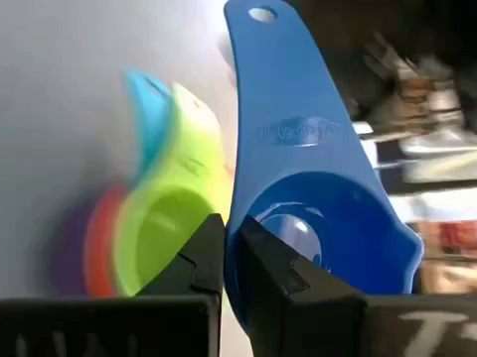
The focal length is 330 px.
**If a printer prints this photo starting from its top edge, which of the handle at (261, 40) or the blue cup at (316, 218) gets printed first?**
The handle

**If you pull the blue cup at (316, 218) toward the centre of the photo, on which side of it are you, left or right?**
Left

